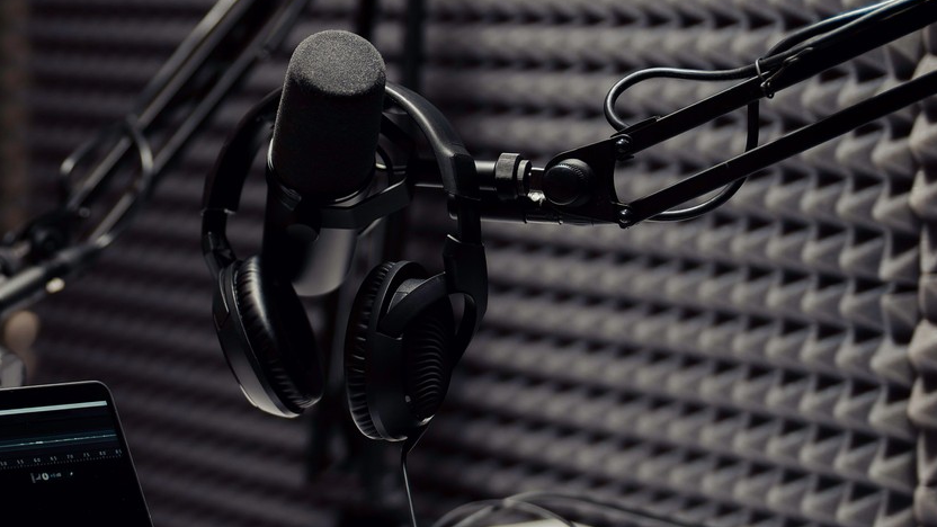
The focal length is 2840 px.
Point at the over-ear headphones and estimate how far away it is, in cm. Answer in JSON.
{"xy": [384, 305], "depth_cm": 148.7}
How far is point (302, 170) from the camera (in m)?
1.485
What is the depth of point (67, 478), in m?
1.533
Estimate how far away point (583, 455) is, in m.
2.138
